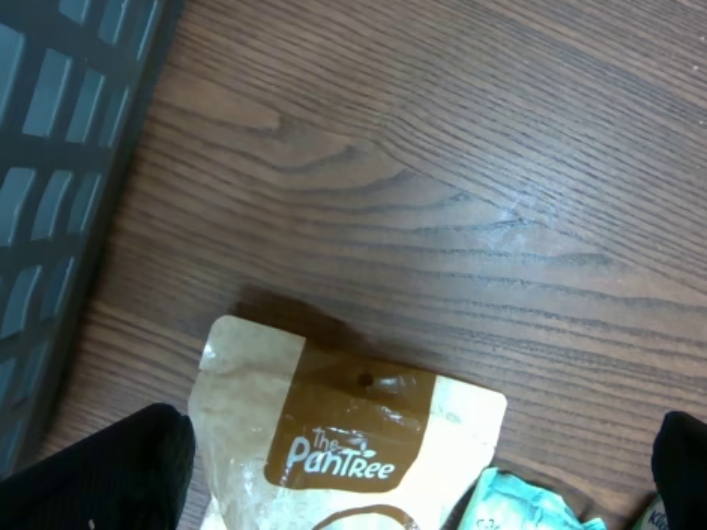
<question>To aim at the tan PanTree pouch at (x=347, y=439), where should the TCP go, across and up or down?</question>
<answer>Adjust 3.2 cm left and 10.3 cm down.</answer>
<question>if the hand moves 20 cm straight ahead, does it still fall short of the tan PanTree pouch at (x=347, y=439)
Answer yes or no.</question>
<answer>No.</answer>
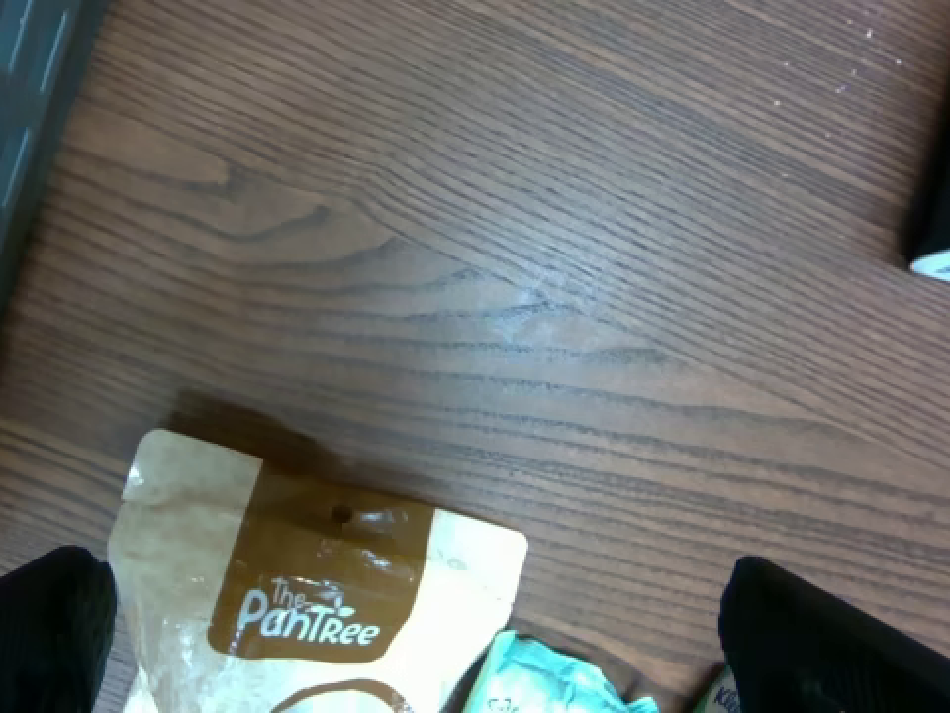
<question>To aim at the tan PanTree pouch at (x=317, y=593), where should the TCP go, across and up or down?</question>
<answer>Adjust 3.2 cm left and 10.3 cm down.</answer>
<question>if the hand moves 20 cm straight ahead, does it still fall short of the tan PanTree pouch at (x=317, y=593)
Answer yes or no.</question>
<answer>No.</answer>
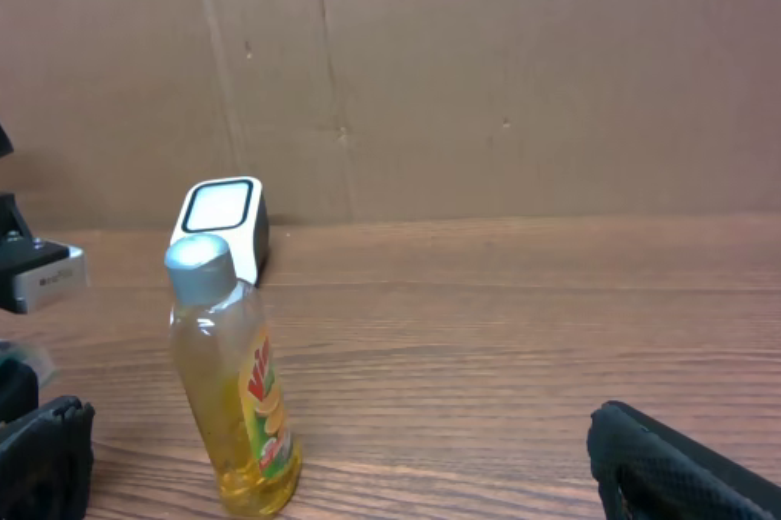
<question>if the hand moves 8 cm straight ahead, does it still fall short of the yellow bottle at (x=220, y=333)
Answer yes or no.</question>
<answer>Yes.</answer>
